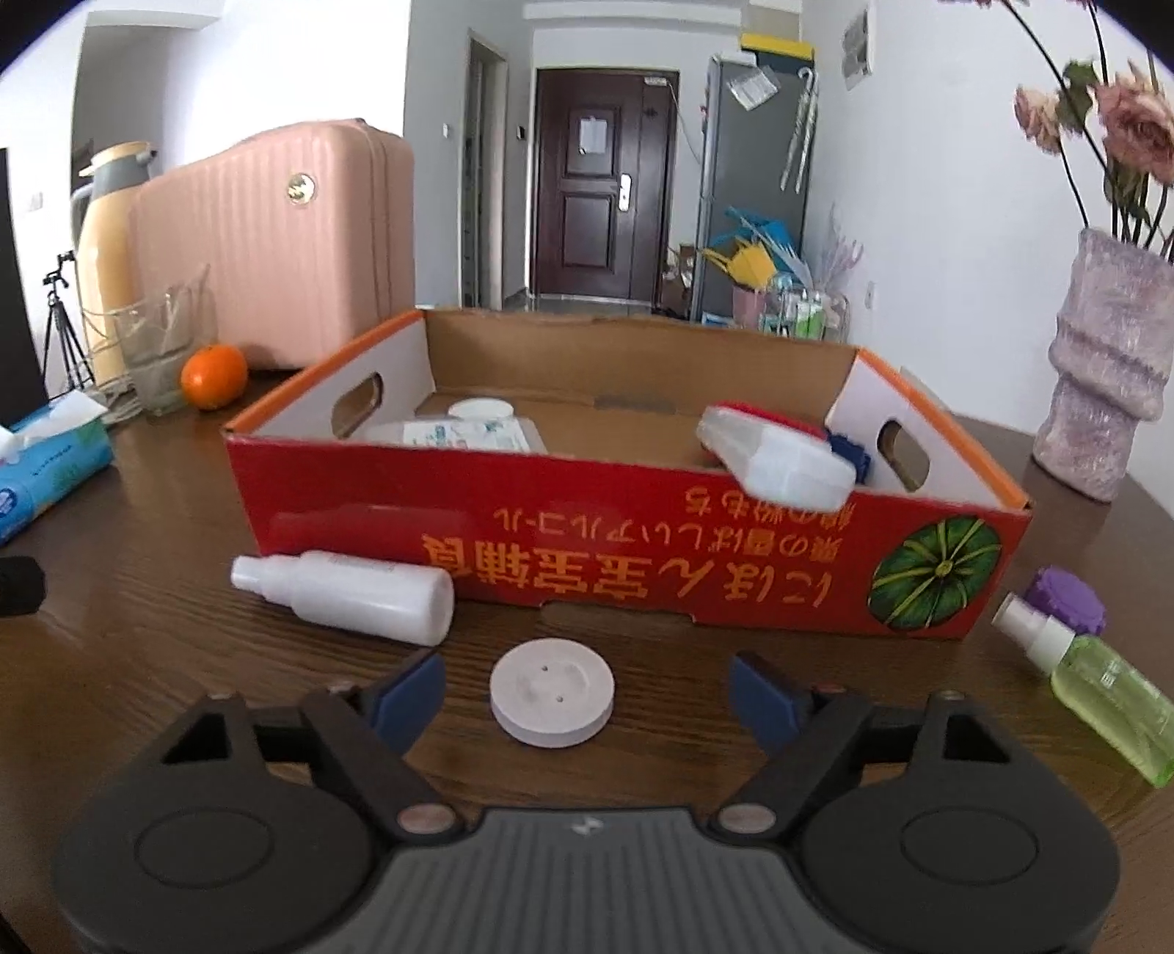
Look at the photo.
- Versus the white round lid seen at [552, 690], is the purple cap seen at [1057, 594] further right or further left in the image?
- Right
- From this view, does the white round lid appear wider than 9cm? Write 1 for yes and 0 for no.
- 0
